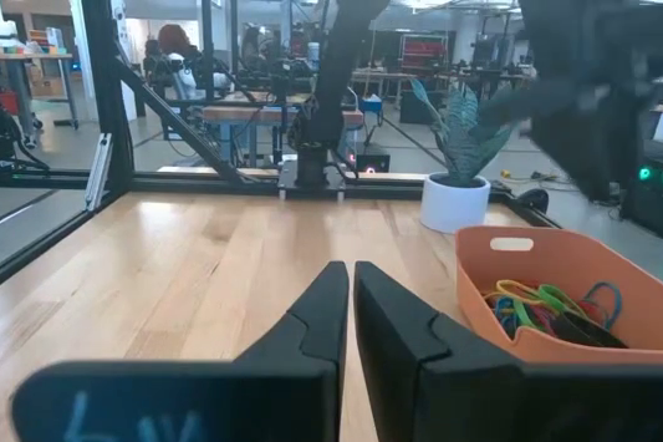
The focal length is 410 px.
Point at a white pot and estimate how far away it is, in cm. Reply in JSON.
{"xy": [453, 206], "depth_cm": 60.3}
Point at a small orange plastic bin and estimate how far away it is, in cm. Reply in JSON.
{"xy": [661, 328], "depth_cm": 32.3}
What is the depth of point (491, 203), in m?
0.751
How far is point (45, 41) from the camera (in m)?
3.837
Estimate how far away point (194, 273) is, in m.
0.486
